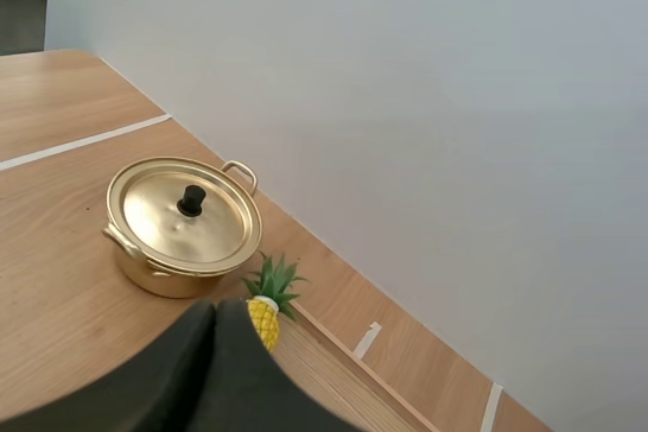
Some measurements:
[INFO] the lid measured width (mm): 166
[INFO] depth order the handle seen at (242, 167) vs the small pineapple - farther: handle
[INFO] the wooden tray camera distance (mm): 494
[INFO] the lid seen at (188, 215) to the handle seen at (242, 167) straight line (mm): 112
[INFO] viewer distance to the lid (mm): 487
